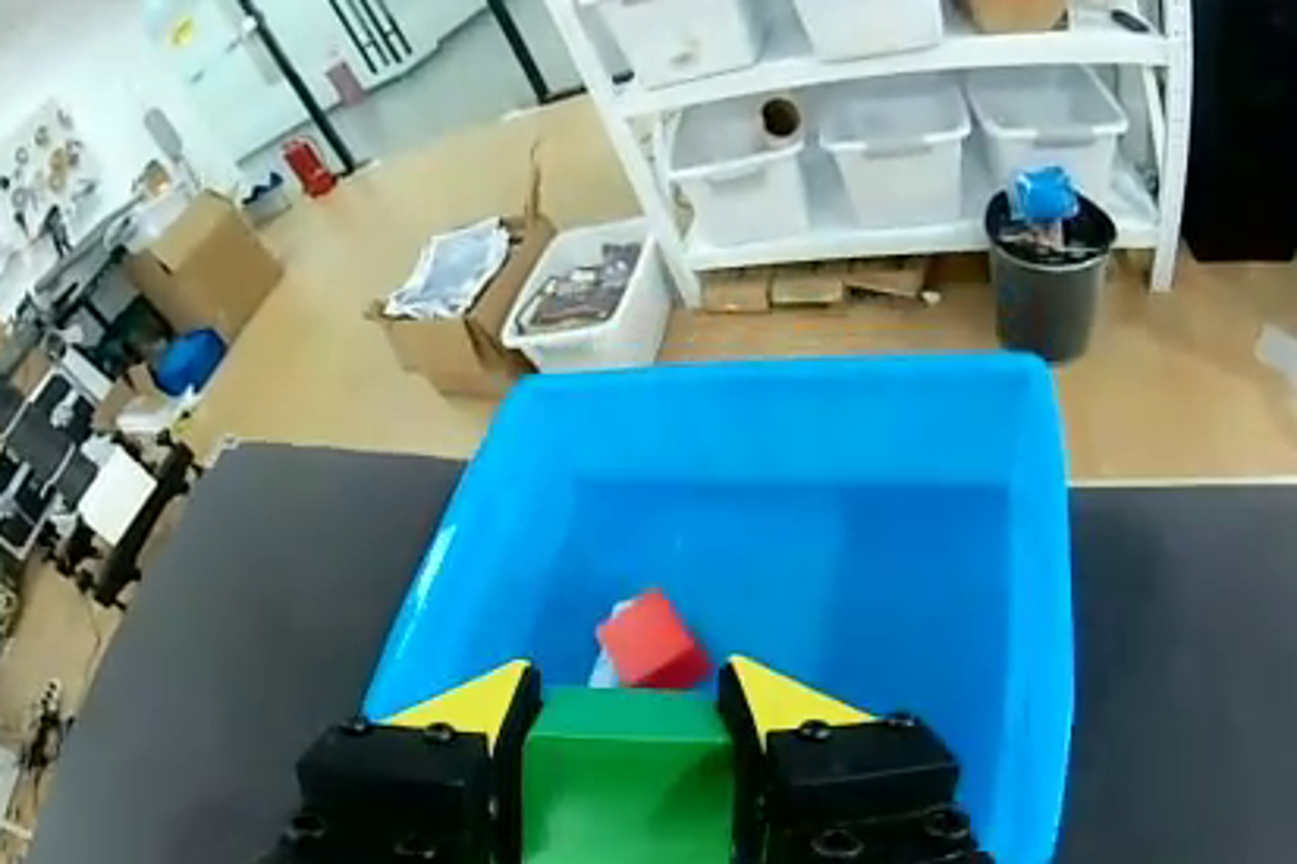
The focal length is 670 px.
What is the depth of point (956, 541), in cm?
24.1
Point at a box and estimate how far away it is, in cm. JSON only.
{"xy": [927, 557], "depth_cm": 24.2}
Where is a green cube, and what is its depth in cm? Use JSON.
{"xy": [626, 802], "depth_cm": 8.6}
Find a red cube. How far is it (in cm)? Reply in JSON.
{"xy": [651, 636], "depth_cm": 23.2}
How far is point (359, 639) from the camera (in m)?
0.324
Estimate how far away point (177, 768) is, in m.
0.299
